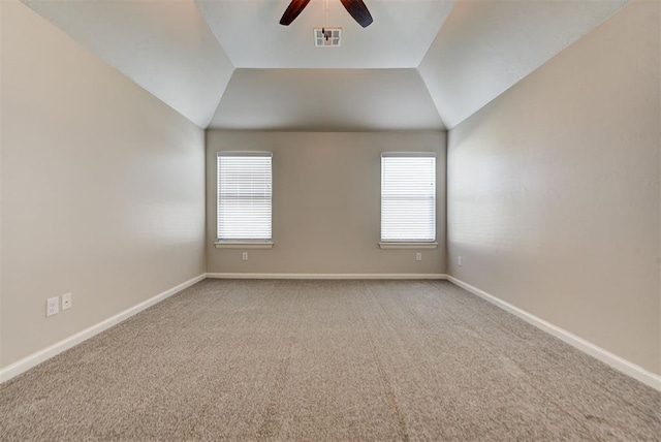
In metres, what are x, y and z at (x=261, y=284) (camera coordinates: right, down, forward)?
(-0.98, 0.91, 4.02)

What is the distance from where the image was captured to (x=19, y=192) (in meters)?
1.74

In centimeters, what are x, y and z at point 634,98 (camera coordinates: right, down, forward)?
(186, -75, 172)

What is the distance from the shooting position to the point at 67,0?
1917mm

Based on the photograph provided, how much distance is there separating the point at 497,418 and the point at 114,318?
2941mm

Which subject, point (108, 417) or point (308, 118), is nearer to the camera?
point (108, 417)

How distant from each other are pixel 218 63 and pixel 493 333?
401 cm

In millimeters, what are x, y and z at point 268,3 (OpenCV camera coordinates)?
(-581, -2021, 2621)

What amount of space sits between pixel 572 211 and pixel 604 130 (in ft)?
1.93

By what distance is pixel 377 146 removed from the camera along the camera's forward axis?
4.40 m

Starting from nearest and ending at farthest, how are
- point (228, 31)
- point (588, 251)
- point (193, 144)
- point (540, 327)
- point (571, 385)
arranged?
1. point (571, 385)
2. point (588, 251)
3. point (540, 327)
4. point (228, 31)
5. point (193, 144)

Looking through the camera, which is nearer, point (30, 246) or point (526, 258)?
point (30, 246)

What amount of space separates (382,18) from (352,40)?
41 cm

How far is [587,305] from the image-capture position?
6.70 ft

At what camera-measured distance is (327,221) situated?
4395 mm

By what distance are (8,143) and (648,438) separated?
365cm

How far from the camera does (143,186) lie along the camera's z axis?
9.55ft

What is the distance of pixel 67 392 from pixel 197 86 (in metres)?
3.18

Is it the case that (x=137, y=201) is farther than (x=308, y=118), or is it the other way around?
(x=308, y=118)

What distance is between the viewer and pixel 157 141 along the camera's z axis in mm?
3152

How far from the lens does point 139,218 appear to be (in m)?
2.86

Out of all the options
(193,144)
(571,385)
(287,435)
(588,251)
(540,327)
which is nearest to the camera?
(287,435)

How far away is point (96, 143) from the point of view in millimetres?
2324
